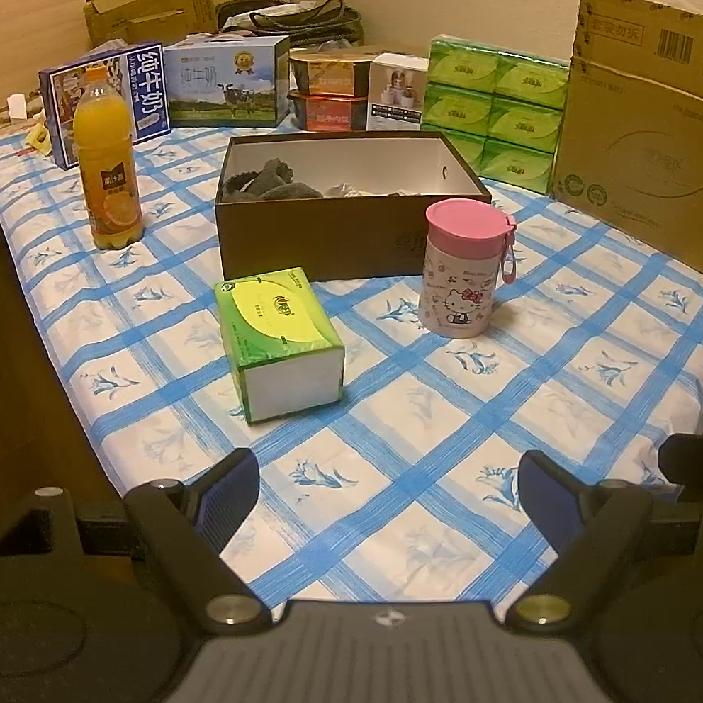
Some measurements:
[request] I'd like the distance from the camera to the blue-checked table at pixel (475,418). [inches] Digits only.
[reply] 20.4
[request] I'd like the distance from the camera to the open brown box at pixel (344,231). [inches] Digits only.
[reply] 25.0
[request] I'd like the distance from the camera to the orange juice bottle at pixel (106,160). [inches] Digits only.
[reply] 25.4
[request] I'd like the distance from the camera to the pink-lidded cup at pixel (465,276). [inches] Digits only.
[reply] 22.1
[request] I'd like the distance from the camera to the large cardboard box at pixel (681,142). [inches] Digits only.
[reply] 27.1
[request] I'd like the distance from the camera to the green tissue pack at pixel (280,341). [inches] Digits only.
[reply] 18.3
